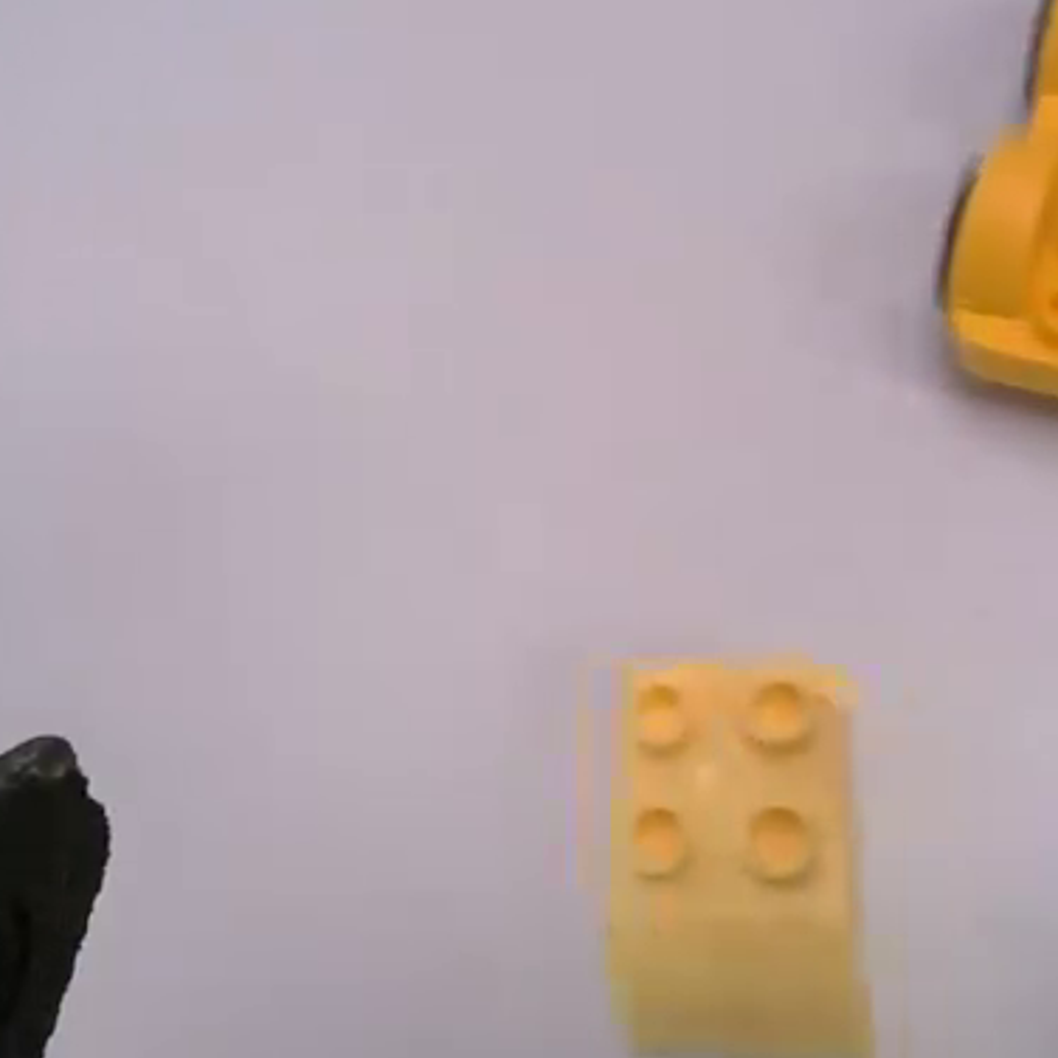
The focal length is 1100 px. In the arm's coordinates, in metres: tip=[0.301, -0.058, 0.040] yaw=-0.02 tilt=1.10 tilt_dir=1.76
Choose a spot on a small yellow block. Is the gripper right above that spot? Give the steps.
Small yellow block: at (735, 865)
Spot straight below the gripper: (753, 891)
Error right in the image: about -0.001 m
Error up in the image: about 0.003 m
Image right, in the arm's axes = (cos(yaw), sin(yaw)) = (cos(-0.02), sin(-0.02)) = (1.000, -0.020)
Image up, in the arm's axes = (-sin(yaw), cos(yaw)) = (0.020, 1.000)
Move = error right * image right + error up * image up = -0.001 * (1.000, -0.020) + 0.003 * (0.020, 1.000) = (-0.001, 0.003) m
Goal = tip + move = (0.301, -0.058) + (-0.001, 0.003) = (0.300, -0.055) m
Distance to move = sqrt((-0.001)^2 + 0.003^2) = 0.003 m
Lined up (within 0.02 m)? 0.003 < 0.02, so yes
